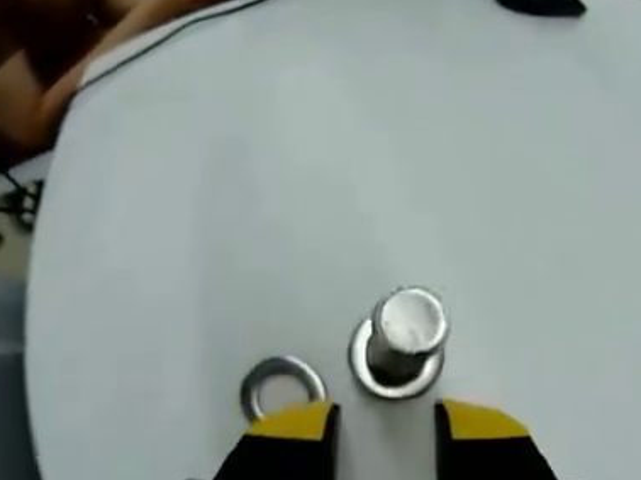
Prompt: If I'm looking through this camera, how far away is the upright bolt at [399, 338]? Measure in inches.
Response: About 3.1 inches.

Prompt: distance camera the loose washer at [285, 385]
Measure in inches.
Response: About 5.5 inches.

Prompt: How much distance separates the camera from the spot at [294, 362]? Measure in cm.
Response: About 14.3 centimetres.

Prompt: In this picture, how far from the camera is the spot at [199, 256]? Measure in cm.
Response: About 17.2 centimetres.

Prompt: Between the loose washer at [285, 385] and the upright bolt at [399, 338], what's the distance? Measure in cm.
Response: About 7.9 centimetres.

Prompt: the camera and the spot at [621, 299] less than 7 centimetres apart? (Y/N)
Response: N.

